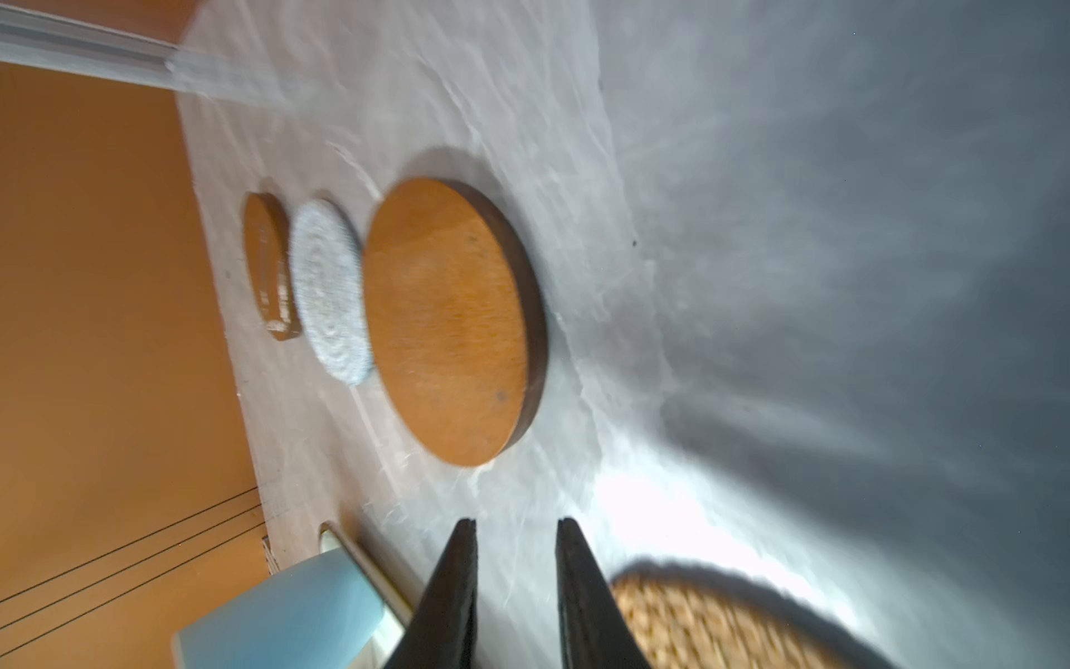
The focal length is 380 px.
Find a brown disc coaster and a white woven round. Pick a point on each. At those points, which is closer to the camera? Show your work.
Brown disc coaster: pixel (451, 289), depth ~ 13.6 cm
White woven round: pixel (325, 252), depth ~ 21.9 cm
Comparison: 13.6 < 21.9
Closer: brown disc coaster
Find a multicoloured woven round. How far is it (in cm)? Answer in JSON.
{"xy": [692, 628], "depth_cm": 10.0}
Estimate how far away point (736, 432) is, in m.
0.087
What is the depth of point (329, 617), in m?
0.248
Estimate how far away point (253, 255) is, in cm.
31.0
